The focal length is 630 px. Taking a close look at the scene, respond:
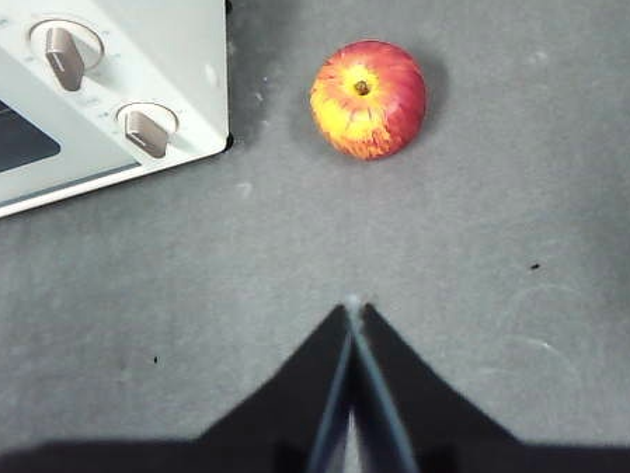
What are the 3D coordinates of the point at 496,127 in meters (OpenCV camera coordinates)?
(0.120, -0.073, 0.410)

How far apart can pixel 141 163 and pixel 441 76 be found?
0.732 feet

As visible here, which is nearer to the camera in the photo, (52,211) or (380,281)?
(380,281)

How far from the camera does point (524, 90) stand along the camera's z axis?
0.414 metres

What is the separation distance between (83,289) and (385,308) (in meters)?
0.230

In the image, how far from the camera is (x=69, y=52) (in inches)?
13.25

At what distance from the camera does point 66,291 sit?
0.484 metres

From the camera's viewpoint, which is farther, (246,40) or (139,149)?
(246,40)

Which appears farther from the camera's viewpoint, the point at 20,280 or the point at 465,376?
the point at 20,280

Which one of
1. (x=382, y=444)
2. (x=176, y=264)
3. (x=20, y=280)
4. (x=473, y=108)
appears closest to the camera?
(x=382, y=444)

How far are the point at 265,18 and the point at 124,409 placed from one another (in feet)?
1.067

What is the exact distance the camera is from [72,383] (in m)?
0.448

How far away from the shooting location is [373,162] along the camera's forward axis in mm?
434

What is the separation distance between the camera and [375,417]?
0.324 feet

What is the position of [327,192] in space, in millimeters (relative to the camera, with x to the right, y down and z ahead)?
(9, -30, 437)

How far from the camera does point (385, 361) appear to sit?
102mm

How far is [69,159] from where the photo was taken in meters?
0.447

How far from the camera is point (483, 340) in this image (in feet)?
1.174

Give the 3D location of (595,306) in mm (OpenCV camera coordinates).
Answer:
(154, 39, 343)

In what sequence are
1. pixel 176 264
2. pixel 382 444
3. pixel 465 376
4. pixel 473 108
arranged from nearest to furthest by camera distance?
pixel 382 444, pixel 465 376, pixel 473 108, pixel 176 264

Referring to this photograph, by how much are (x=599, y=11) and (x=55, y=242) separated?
0.437m

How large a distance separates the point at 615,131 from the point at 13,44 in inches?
13.74

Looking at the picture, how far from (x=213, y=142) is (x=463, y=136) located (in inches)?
6.74
